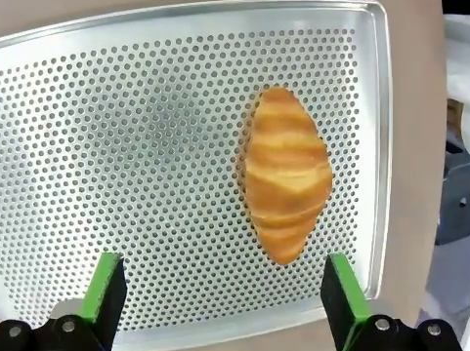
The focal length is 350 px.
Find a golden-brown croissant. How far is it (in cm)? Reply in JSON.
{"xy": [287, 173], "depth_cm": 24.6}
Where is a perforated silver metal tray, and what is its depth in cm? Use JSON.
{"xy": [106, 165], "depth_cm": 27.0}
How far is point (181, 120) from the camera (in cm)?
27.2
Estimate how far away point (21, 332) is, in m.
0.079
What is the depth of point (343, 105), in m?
0.294
